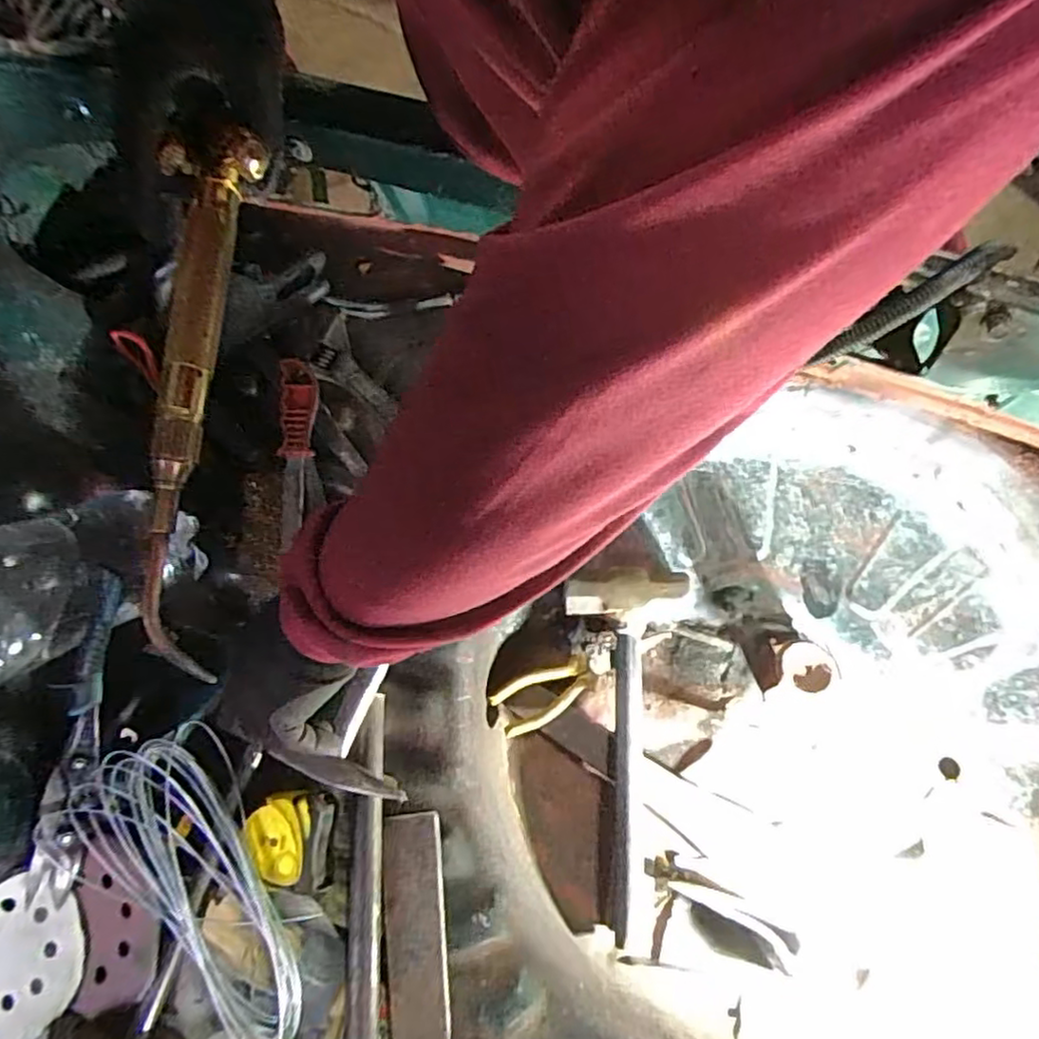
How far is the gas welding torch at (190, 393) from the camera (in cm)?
38.5
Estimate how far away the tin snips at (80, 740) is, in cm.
46.4
